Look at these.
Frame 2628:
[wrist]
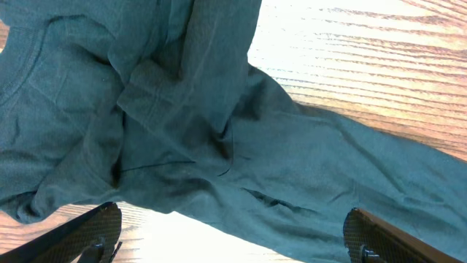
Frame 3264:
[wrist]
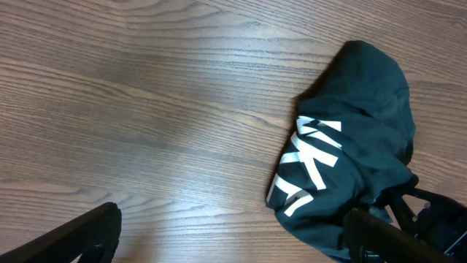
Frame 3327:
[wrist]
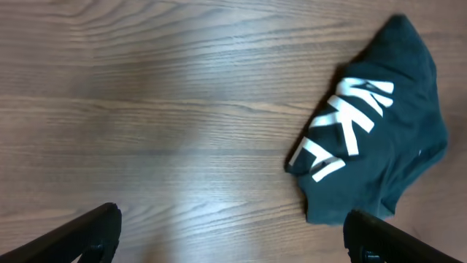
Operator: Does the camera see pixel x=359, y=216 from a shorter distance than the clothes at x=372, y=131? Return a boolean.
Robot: true
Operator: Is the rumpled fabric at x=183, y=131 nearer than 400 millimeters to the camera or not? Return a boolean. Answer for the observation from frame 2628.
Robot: true
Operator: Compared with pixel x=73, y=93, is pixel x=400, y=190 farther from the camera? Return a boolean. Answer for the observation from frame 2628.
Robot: true
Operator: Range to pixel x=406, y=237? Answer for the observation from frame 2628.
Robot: I'd estimate 68 millimeters.
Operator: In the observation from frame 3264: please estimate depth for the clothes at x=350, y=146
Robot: Around 351 millimeters.
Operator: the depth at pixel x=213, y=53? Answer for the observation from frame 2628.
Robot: It's 188 millimeters away.
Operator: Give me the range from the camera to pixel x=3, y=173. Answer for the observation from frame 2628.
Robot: Estimated at 229 millimeters.
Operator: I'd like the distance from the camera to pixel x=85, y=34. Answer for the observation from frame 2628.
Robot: About 193 millimeters.
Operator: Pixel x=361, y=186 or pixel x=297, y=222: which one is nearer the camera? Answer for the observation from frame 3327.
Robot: Pixel x=361, y=186 is nearer the lens.
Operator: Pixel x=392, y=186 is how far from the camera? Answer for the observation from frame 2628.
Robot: 253 millimeters.
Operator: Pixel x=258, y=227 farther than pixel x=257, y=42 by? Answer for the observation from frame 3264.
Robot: Just about 87 millimeters.
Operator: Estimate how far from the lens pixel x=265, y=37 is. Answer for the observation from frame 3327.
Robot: Maybe 323 millimeters.
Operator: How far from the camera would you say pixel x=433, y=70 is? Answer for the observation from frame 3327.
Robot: 338 millimeters or so.
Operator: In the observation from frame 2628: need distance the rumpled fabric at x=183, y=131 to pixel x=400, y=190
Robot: Somewhere around 241 millimeters.
